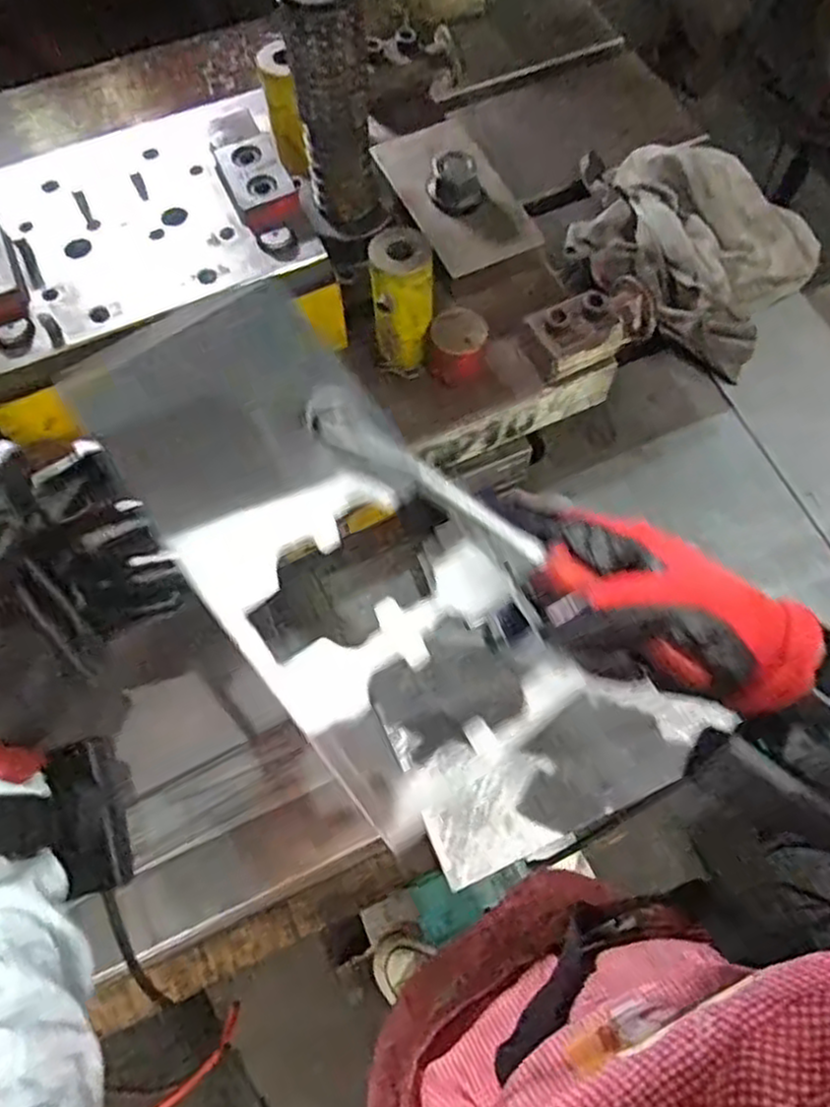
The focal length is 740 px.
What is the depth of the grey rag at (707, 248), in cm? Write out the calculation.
Opposite edges: (582, 156), (780, 301)
True span ≈ 23.3 cm
Span in pixels = √((780 - 582)² + (301 - 156)²) = 245 px
Distance = focal length × true span / span in pixels = 740 × 23.3 / 245 = 70.4 cm
